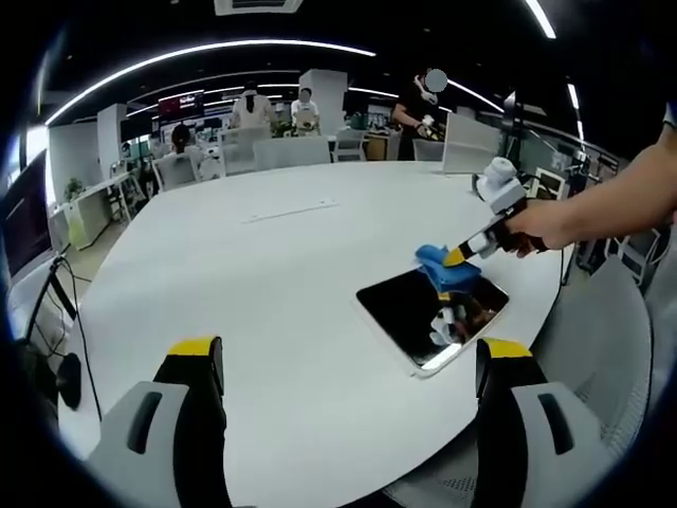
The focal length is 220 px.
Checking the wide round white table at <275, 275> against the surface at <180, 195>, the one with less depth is the wide round white table at <275, 275>.
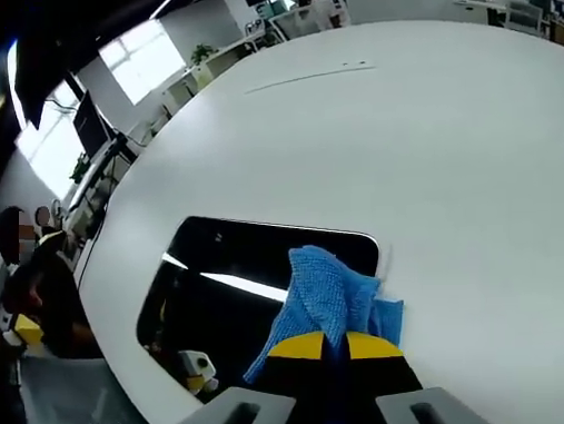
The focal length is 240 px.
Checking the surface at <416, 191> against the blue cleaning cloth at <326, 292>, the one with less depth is the blue cleaning cloth at <326, 292>.
